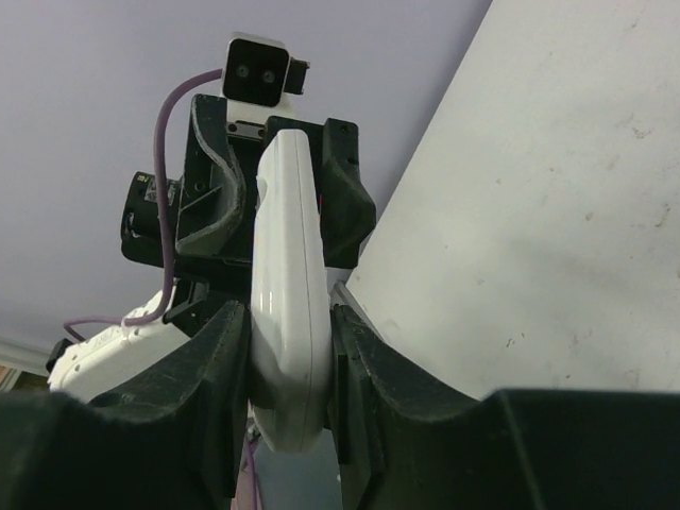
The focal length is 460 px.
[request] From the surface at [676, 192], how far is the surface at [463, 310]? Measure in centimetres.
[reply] 21.9 centimetres
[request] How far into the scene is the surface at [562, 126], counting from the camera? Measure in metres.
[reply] 0.481 metres
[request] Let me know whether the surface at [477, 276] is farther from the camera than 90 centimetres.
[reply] no
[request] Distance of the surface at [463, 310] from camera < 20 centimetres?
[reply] no
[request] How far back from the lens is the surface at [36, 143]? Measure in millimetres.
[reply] 607 millimetres
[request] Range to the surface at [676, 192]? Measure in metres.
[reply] 0.356 metres
